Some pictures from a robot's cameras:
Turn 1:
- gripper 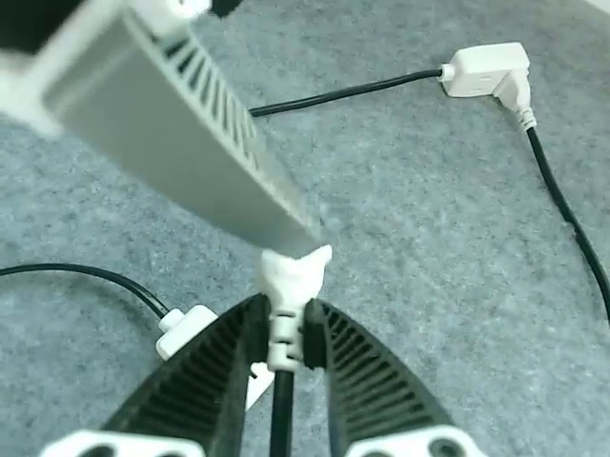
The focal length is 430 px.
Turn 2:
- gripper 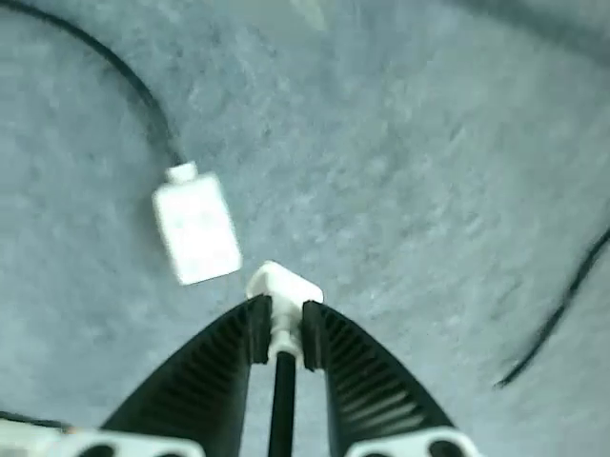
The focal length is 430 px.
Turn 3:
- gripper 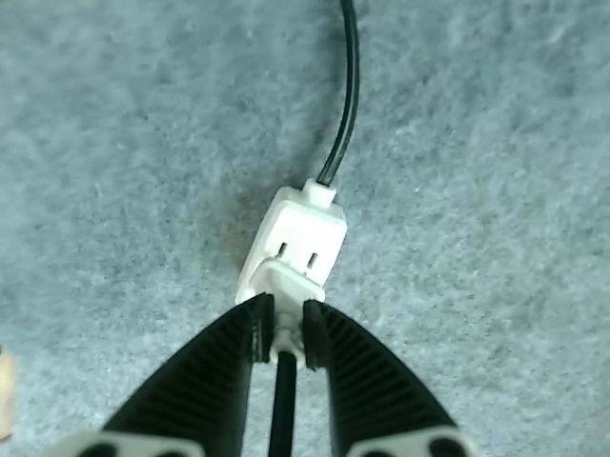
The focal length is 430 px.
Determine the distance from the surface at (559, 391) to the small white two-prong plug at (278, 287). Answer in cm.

Around 15.8cm, point to point.

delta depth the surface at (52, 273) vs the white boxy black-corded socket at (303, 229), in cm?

By about 2.6cm.

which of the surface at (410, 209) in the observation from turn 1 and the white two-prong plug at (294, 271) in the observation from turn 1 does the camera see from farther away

The surface at (410, 209) in the observation from turn 1 is more distant.

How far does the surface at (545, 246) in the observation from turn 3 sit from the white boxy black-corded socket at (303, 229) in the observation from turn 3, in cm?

Estimated: 9.9cm.

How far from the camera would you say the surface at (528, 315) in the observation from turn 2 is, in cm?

Estimated at 26.0cm.

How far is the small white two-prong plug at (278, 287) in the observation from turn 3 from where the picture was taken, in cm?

The small white two-prong plug at (278, 287) in the observation from turn 3 sits about 14.0cm away.

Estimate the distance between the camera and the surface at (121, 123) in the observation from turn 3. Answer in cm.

I'd say 15.4cm.

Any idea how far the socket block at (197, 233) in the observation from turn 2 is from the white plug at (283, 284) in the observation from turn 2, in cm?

Estimated: 8.0cm.

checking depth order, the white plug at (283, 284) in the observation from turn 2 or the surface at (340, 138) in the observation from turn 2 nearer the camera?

The white plug at (283, 284) in the observation from turn 2 is closer to the camera.

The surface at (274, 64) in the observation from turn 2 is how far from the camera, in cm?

Looks like 20.2cm.

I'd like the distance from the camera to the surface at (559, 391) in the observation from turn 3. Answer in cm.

It's about 20.7cm away.

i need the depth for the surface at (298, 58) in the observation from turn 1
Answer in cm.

Looks like 28.4cm.

